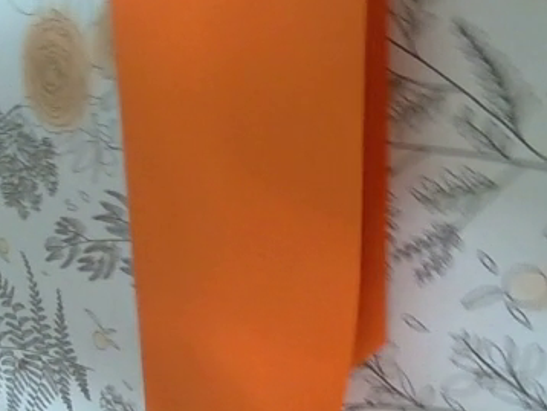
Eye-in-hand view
the spot at pixel (466, 43) camera range (cm) = 13
distance from the spot at pixel (350, 278) to the spot at pixel (431, 37) (cm) = 6
the spot at pixel (431, 37) distance from lens (cm) = 14
